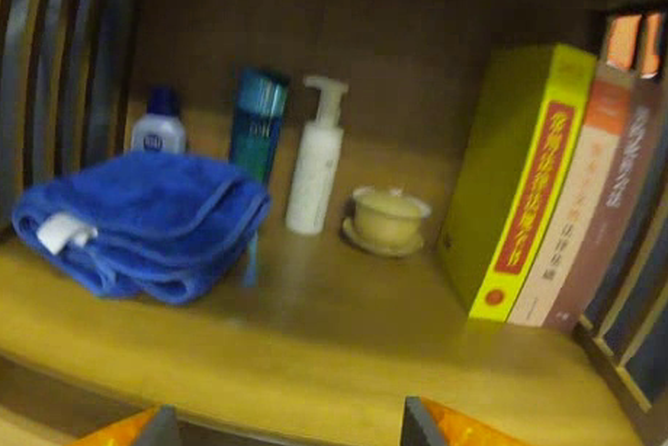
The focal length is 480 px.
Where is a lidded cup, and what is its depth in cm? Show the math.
Location: (389, 218)
Opposite edges: (346, 212), (422, 231)
Apparent span = √((422 − 346)² + (231 − 212)²) = 78 px
Actual span ≈ 8.8 cm
Distance = focal length × actual span / apparent span = 480 × 8.8 / 78 = 54.2 cm
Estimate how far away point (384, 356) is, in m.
0.34
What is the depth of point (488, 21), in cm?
48.4
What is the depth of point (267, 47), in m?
0.54
